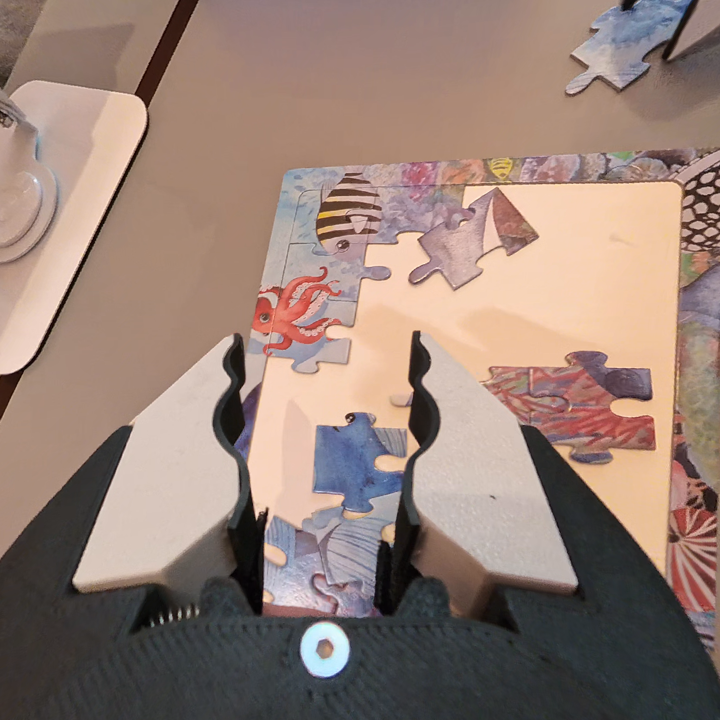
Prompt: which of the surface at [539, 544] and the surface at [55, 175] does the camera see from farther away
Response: surface at [55, 175]

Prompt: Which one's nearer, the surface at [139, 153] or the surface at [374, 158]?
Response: surface at [374, 158]

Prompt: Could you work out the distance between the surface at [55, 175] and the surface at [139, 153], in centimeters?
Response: 7.5

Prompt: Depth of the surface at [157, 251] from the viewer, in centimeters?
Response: 25.3

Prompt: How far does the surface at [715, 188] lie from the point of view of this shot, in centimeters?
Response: 19.0

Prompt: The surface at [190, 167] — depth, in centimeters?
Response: 26.4

